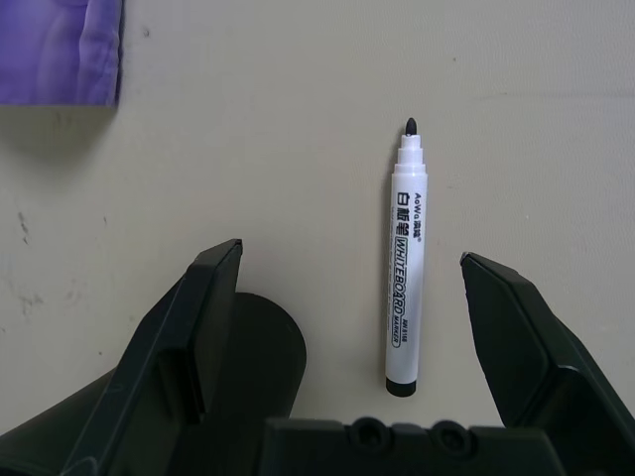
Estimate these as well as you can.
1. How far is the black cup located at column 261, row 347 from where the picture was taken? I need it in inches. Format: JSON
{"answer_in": 6.6}
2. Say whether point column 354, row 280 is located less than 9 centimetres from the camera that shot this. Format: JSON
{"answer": false}
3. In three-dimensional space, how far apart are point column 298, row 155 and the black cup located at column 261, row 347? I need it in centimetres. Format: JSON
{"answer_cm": 8.5}
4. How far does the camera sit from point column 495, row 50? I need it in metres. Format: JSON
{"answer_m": 0.144}
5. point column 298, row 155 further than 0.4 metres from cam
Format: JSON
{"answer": false}
